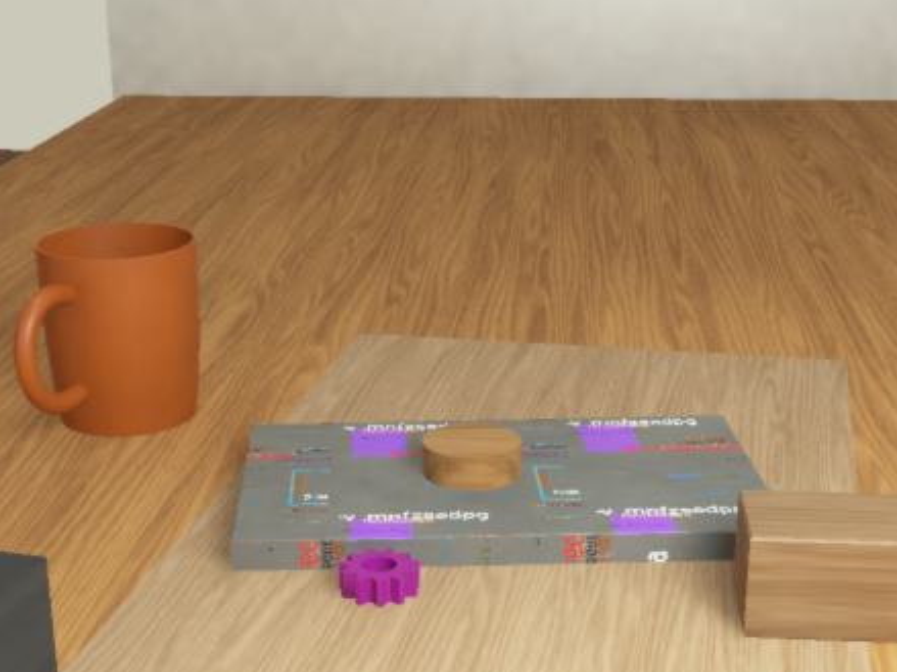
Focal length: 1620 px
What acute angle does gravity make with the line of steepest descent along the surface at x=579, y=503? 90 degrees
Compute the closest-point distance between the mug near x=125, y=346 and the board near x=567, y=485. 5.0 centimetres
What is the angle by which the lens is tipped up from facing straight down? 73 degrees
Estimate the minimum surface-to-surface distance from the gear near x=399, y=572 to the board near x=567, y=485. 0.4 centimetres
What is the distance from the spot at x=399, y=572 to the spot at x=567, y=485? 10.5 centimetres
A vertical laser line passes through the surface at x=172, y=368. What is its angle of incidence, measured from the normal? 86 degrees
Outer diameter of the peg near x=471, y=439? 4.2 centimetres
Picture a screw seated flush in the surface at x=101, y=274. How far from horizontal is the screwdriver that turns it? 0 degrees
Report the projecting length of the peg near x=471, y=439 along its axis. 1.5 centimetres
